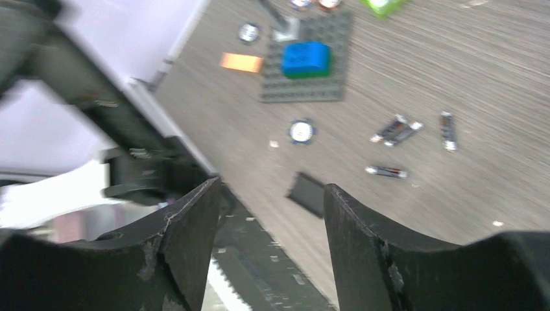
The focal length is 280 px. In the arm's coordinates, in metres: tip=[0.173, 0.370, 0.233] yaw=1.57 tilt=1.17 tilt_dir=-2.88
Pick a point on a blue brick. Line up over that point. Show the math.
Blue brick: pixel (306, 55)
Going straight down, the gripper lands at: (368, 204)
Offset right in the picture ≈ -0.052 m
Offset up in the picture ≈ 0.185 m
Picture right, in the arm's axes = (cos(yaw), sin(yaw)) = (cos(1.57), sin(1.57)) = (0.001, 1.000)
Picture up, in the arm's axes = (-sin(yaw), cos(yaw)) = (-1.000, 0.001)
Move = offset right × picture right + offset up × picture up = -0.052 × (0.001, 1.000) + 0.185 × (-1.000, 0.001) = (-0.185, -0.052) m
Goal = tip + move = (0.173, 0.370) + (-0.185, -0.052) = (-0.012, 0.318) m
Length of the move = √((-0.185)² + (-0.052)²) = 0.192 m
Already lined up (within 0.02 m)? 0.192 ≥ 0.02, so no
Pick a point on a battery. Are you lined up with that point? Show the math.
Battery: pixel (392, 129)
Going straight down, the gripper lands at: (368, 204)
Offset right in the picture ≈ 0.035 m
Offset up in the picture ≈ 0.087 m
Picture right, in the arm's axes = (cos(yaw), sin(yaw)) = (cos(1.57), sin(1.57)) = (0.001, 1.000)
Picture up, in the arm's axes = (-sin(yaw), cos(yaw)) = (-1.000, 0.001)
Move = offset right × picture right + offset up × picture up = 0.035 × (0.001, 1.000) + 0.087 × (-1.000, 0.001) = (-0.087, 0.035) m
Goal = tip + move = (0.173, 0.370) + (-0.087, 0.035) = (0.086, 0.405) m
Length of the move = √((-0.087)² + 0.035²) = 0.094 m
Lined up (within 0.02 m)? 0.094 ≥ 0.02, so no
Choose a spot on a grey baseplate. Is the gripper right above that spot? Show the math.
Grey baseplate: pixel (327, 29)
Going straight down, the gripper lands at: (368, 204)
Offset right in the picture ≈ -0.037 m
Offset up in the picture ≈ 0.240 m
Picture right, in the arm's axes = (cos(yaw), sin(yaw)) = (cos(1.57), sin(1.57)) = (0.001, 1.000)
Picture up, in the arm's axes = (-sin(yaw), cos(yaw)) = (-1.000, 0.001)
Move = offset right × picture right + offset up × picture up = -0.037 × (0.001, 1.000) + 0.240 × (-1.000, 0.001) = (-0.240, -0.037) m
Goal = tip + move = (0.173, 0.370) + (-0.240, -0.037) = (-0.067, 0.333) m
Length of the move = √((-0.240)² + (-0.037)²) = 0.243 m
Lined up (within 0.02 m)? 0.243 ≥ 0.02, so no
